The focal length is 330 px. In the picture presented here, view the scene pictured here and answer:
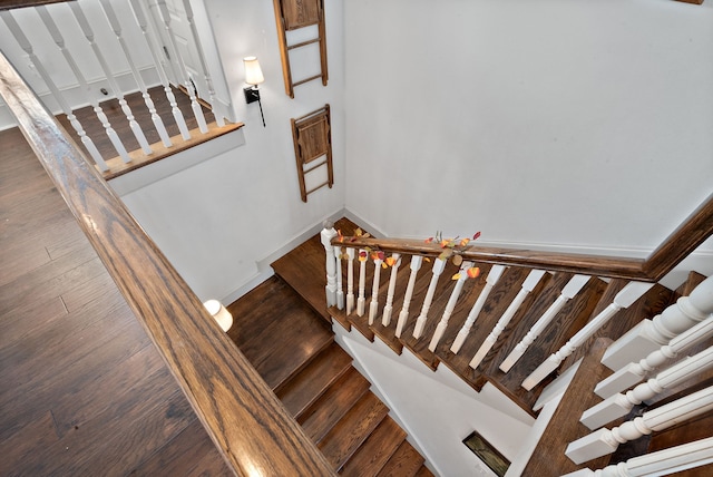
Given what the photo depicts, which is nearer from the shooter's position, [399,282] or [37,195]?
[37,195]

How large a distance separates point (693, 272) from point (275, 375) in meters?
2.98

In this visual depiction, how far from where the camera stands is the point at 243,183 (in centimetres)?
304

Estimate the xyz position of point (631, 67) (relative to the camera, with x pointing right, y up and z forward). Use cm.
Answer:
(139, 87, 170)

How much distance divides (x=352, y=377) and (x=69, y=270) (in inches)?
99.6

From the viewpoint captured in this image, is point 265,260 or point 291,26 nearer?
point 291,26

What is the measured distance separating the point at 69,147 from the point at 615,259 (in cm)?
186

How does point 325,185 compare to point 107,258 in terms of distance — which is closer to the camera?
point 107,258

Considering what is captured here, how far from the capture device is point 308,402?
9.84 feet

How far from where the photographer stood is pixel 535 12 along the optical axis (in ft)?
6.19

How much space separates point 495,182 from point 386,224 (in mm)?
1564

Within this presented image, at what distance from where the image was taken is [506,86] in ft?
7.21

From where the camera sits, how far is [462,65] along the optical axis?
235cm

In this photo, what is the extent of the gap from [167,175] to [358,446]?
2.74 m

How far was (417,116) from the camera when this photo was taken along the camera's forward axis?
2.86m

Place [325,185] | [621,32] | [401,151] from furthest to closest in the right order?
[325,185]
[401,151]
[621,32]

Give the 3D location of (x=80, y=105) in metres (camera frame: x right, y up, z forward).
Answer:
(-2.38, 1.15, 2.88)

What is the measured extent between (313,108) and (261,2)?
97 centimetres

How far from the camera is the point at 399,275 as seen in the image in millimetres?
2889

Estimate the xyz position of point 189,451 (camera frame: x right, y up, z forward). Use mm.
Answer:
(-471, -604, 947)

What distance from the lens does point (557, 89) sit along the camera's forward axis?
1.98 meters

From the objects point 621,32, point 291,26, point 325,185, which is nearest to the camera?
point 621,32

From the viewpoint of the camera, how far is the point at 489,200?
266 centimetres
